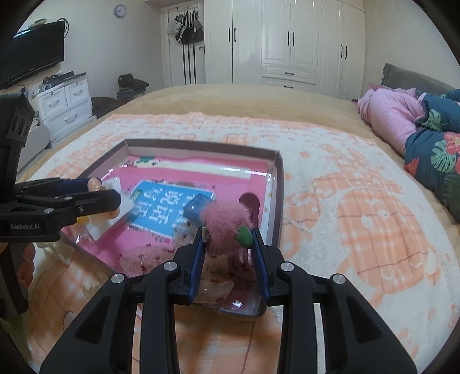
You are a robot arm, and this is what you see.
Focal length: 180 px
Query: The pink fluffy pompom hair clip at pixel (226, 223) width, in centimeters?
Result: It measures about 2.7 cm.
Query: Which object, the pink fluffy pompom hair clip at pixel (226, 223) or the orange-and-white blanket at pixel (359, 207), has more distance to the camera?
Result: The more distant is the orange-and-white blanket.
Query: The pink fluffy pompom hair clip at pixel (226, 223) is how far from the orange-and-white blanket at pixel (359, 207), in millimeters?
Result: They're about 221 mm apart.
